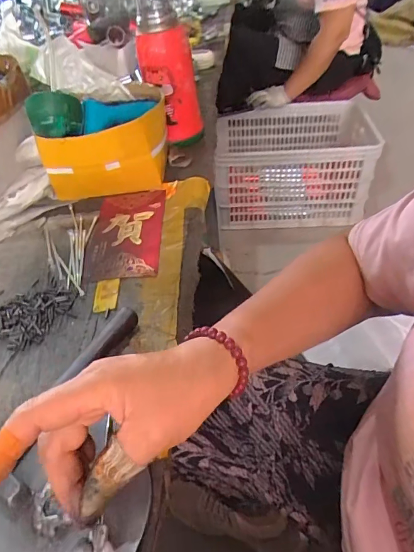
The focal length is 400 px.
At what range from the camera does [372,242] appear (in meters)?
0.354

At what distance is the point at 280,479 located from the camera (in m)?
0.447

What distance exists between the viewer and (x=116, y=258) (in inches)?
17.92

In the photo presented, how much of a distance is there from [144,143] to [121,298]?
22.2 centimetres

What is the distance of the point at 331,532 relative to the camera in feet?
1.438

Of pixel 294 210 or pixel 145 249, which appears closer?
pixel 145 249

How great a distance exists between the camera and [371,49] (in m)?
1.458

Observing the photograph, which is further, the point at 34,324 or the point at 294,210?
the point at 294,210

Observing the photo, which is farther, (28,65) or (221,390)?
(28,65)

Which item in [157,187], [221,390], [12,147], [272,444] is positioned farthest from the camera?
[12,147]

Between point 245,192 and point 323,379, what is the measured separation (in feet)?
2.982

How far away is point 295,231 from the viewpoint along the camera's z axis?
1377 millimetres

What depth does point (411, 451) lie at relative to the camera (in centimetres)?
28.2

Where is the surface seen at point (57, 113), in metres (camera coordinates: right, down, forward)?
(-0.179, -0.195, 0.475)

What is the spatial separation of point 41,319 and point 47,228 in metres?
0.167

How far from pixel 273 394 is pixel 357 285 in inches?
6.91

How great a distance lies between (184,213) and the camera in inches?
19.82

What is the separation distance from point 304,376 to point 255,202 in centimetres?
92.9

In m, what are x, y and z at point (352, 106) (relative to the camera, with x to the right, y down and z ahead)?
(0.544, -0.633, 1.477)

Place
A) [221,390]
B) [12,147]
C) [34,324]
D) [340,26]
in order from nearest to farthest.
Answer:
[221,390] < [34,324] < [12,147] < [340,26]

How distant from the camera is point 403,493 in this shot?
0.950 ft

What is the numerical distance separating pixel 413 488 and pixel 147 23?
0.613m

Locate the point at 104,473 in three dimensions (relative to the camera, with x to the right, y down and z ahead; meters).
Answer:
(-0.061, 0.118, 0.236)
